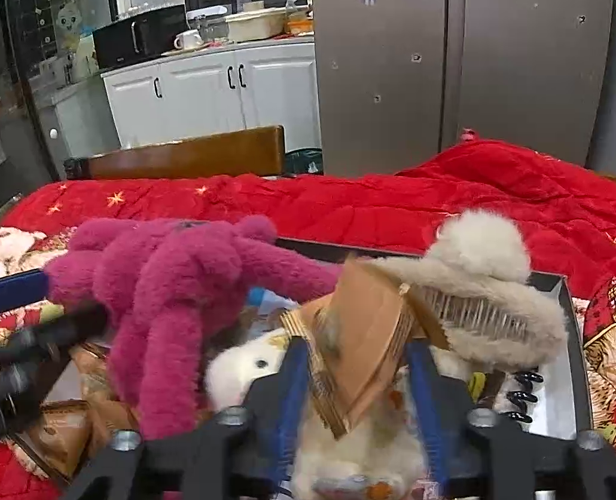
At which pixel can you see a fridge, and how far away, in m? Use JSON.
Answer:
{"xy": [460, 4], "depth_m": 0.778}

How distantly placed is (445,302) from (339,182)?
0.23m

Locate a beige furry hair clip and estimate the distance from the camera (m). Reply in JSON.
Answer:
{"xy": [484, 285], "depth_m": 0.164}

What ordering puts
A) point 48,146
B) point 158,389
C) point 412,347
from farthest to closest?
point 48,146 > point 158,389 > point 412,347

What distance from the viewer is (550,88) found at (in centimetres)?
82.5

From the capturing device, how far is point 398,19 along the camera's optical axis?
0.86 meters

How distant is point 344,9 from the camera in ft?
2.90

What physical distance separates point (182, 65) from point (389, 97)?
108.3 cm

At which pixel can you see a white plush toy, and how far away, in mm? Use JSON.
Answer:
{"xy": [251, 362], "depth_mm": 149}

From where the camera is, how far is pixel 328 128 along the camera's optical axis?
1.15 m

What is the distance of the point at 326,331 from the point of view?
0.12 metres

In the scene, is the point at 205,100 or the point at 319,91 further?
the point at 205,100

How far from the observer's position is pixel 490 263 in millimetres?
164

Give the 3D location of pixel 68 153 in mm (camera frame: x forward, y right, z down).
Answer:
(1737, -1397, -541)

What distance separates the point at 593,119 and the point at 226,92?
1494mm

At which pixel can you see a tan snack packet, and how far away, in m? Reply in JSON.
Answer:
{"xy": [365, 333], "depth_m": 0.110}

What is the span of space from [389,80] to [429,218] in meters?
0.83

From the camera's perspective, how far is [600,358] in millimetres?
175

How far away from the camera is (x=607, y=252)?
0.23 metres

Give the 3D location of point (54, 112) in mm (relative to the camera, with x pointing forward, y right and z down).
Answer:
(1589, -1444, -749)

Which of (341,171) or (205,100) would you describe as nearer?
(341,171)
